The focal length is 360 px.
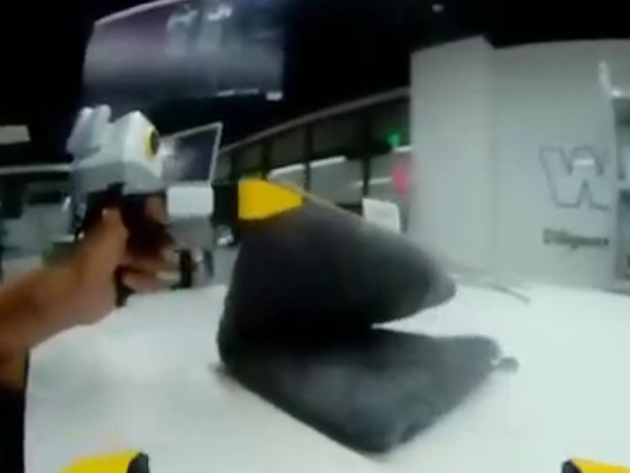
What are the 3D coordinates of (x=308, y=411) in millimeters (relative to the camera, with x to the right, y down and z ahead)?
(-6, 116, 224)

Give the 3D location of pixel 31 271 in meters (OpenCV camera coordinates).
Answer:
(-0.214, 0.016, 0.214)

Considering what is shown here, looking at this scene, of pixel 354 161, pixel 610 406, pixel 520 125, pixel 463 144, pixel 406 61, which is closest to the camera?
pixel 610 406

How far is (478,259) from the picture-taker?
2.790 meters

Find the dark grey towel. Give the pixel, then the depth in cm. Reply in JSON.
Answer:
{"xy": [347, 332], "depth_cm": 34.8}

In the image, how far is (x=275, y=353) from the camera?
0.299 meters

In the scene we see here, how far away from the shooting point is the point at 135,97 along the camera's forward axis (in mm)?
813

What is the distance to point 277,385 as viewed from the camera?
10.29 inches

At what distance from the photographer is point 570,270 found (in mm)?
2195

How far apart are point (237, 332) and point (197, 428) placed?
118 millimetres

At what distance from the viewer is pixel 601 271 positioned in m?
2.007

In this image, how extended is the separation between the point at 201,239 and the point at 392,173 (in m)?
3.490

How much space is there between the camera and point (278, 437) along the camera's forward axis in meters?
0.210

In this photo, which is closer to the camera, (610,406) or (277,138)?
(610,406)

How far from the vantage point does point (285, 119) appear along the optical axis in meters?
5.056

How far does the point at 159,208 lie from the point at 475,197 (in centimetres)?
298.3

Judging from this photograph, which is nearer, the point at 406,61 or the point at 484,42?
the point at 484,42

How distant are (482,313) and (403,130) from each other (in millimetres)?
3318
